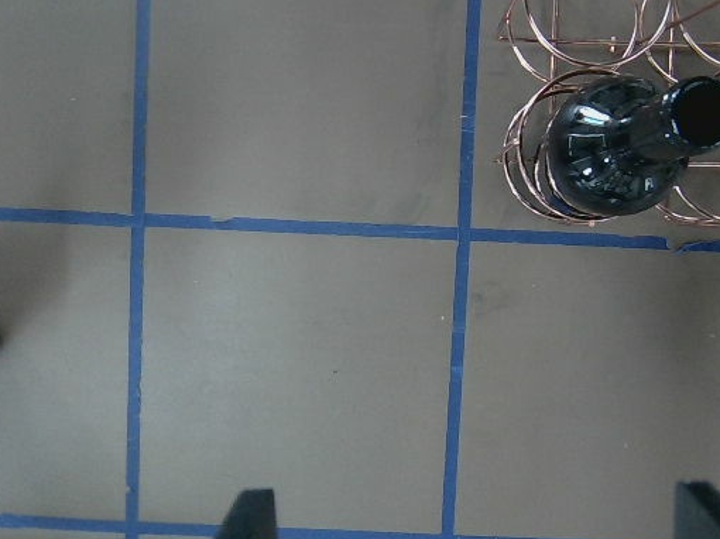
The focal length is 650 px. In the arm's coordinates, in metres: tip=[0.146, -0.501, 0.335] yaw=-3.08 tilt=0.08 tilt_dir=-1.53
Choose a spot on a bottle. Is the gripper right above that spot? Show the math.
Bottle: at (621, 138)
Where the gripper would land: (439, 328)
Gap right in the picture ≈ 0.079 m
Gap up in the picture ≈ 0.109 m
Picture right, in the arm's axes = (cos(yaw), sin(yaw)) = (cos(-3.08), sin(-3.08)) = (-0.998, -0.062)
Picture up, in the arm's axes = (-sin(yaw), cos(yaw)) = (0.062, -0.998)
Move = gap right * picture right + gap up * picture up = 0.079 * (-0.998, -0.062) + 0.109 * (0.062, -0.998) = (-0.072, -0.114) m
New position = tip + move = (0.146, -0.501) + (-0.072, -0.114) = (0.074, -0.615) m
Length of the move = sqrt((-0.072)^2 + (-0.114)^2) = 0.135 m
Lined up (within 0.02 m)? 0.135 >= 0.02, so no
